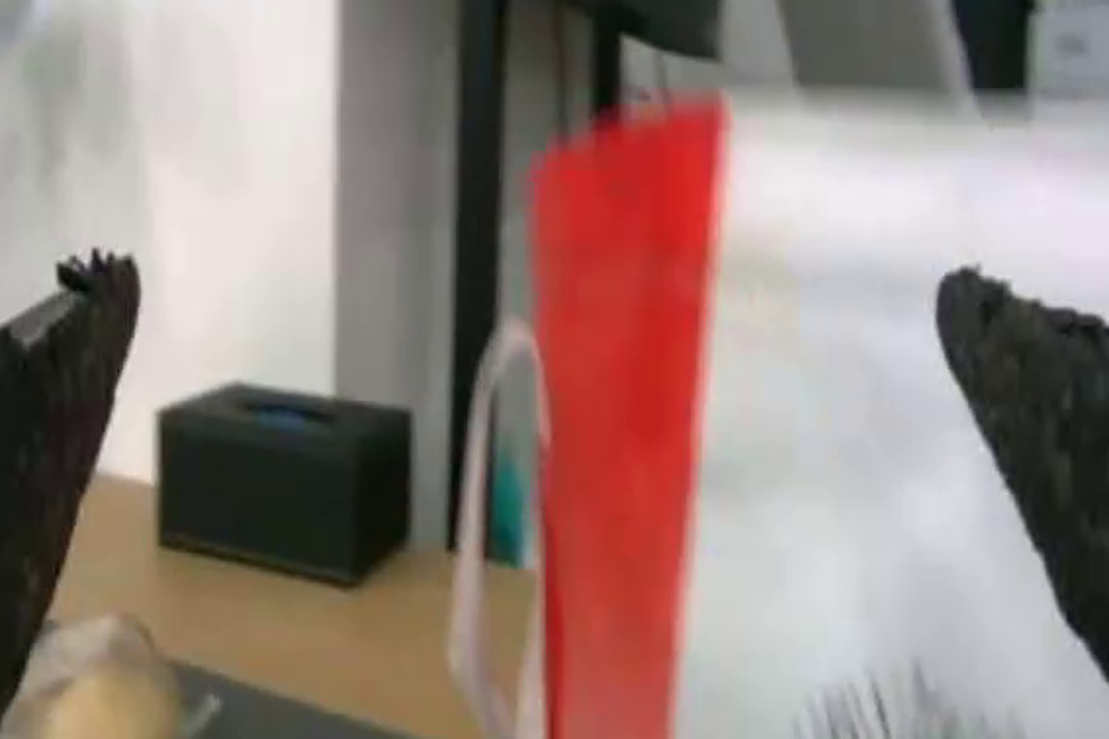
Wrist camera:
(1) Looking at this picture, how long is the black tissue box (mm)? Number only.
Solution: 227
